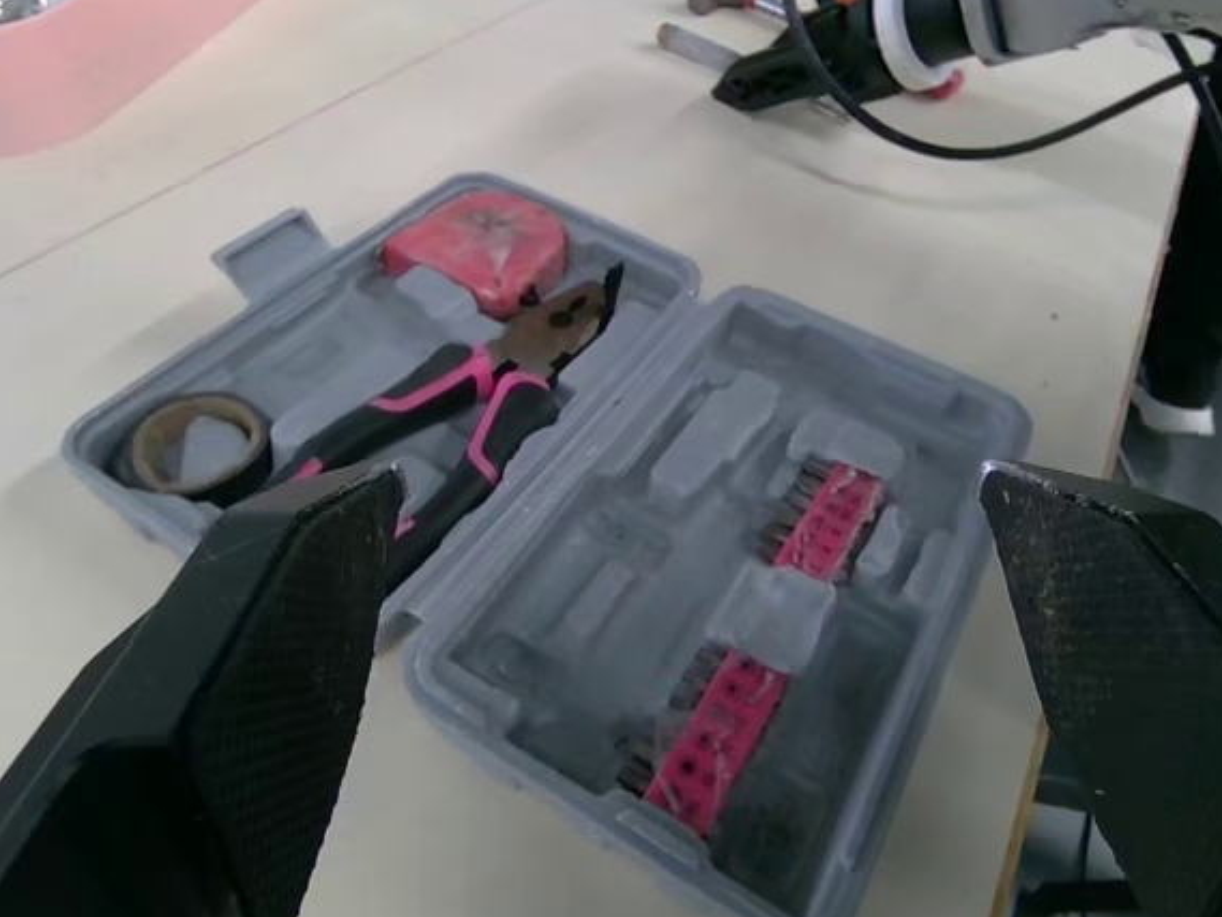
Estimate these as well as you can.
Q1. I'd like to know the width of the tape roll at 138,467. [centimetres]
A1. 4.4 centimetres.

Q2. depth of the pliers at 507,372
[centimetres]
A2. 28.8 centimetres.

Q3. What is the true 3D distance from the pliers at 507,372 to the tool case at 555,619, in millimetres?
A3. 93 millimetres.

